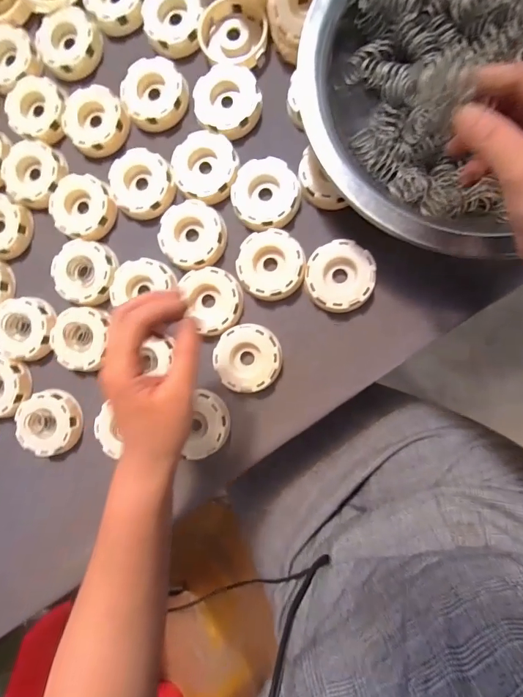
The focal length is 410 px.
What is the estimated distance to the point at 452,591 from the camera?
239 mm

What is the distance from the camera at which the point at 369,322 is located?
15.81 inches

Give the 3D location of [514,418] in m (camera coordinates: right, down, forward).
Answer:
(0.633, 0.176, 1.040)

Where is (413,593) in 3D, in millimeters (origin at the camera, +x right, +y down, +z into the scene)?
(94, 152, 259)

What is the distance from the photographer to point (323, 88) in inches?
13.74

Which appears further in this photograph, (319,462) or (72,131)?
(319,462)

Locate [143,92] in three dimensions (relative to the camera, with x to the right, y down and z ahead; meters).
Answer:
(-0.124, -0.267, 0.417)

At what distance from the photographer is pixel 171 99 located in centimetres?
40.7

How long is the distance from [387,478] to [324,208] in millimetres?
309

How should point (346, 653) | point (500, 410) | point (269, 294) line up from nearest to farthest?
point (346, 653) → point (269, 294) → point (500, 410)

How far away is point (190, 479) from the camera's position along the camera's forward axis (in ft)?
1.376

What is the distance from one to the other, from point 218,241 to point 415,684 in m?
0.357

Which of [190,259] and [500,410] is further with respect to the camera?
[500,410]

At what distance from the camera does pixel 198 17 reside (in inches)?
15.87

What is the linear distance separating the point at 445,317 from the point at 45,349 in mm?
413

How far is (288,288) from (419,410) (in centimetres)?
23.7

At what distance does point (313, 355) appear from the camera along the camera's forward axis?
1.348ft

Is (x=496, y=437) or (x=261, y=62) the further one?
(x=496, y=437)

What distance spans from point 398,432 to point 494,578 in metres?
0.250

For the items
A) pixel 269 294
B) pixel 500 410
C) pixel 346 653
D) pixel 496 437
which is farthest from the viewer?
pixel 500 410

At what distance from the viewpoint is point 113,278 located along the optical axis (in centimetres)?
41.6

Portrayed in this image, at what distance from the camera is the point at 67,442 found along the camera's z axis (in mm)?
427

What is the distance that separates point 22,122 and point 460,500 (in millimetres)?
604
